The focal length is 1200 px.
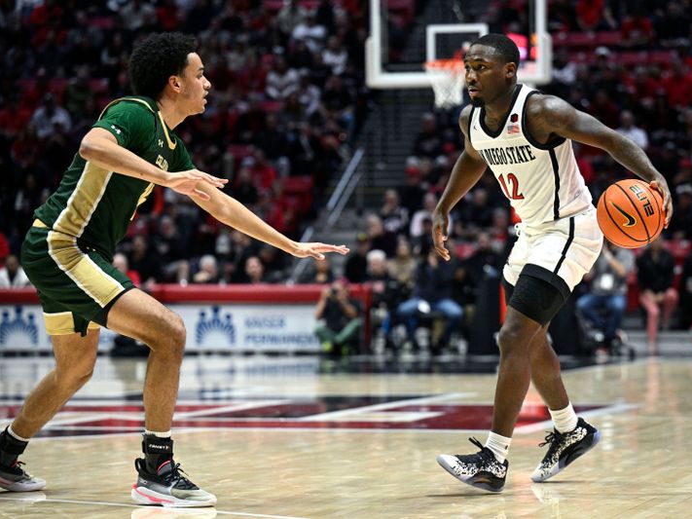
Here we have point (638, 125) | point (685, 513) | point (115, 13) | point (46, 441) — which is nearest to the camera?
point (685, 513)

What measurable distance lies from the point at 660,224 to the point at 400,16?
1924 cm

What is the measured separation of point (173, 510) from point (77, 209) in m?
1.44

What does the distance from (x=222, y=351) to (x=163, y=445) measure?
42.2ft

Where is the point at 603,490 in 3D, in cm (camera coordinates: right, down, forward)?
(123, 110, 572)

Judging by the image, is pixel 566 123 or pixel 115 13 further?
pixel 115 13

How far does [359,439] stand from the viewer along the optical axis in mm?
7816

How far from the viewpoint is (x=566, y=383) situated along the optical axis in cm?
1221

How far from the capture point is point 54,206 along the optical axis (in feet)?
18.4

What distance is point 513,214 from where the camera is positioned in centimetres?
1567

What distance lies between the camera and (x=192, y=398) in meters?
11.1

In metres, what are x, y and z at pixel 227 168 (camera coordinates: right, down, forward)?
(-2.17, -1.66, 22.01)

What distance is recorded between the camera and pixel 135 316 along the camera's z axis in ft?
17.6

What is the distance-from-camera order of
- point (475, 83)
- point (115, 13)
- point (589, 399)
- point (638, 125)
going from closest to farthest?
point (475, 83)
point (589, 399)
point (638, 125)
point (115, 13)

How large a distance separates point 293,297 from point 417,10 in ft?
30.5

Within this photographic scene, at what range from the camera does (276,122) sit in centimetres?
2259

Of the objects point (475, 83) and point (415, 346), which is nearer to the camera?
point (475, 83)

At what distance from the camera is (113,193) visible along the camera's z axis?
558 centimetres

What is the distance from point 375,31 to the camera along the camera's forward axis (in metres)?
16.2

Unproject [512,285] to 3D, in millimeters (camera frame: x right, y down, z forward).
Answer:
(866, 137, 6242)

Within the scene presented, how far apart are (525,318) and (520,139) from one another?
91 cm

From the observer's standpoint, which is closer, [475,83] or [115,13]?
[475,83]

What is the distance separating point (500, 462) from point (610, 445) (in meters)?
1.84
